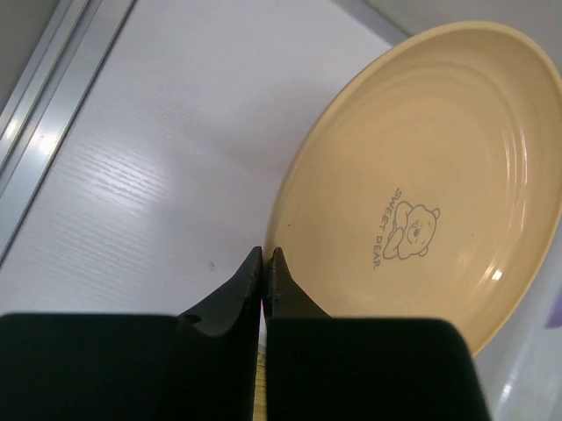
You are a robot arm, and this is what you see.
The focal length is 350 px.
From the lens, the plate at pixel (421, 175) is about 7.2 inches away.
From the lens, the metal rail at pixel (52, 123) is about 11.1 inches away.
From the lens, the spot at (82, 218) is about 11.5 inches away.
From the lens, the spot at (189, 176) is about 12.3 inches away.
From the lens, the spot at (307, 48) is about 13.2 inches away.
From the lens, the spot at (513, 356) is about 17.8 inches away.
distance from the plate at pixel (421, 175) to the metal rail at pixel (52, 123) is roughly 11.3 inches
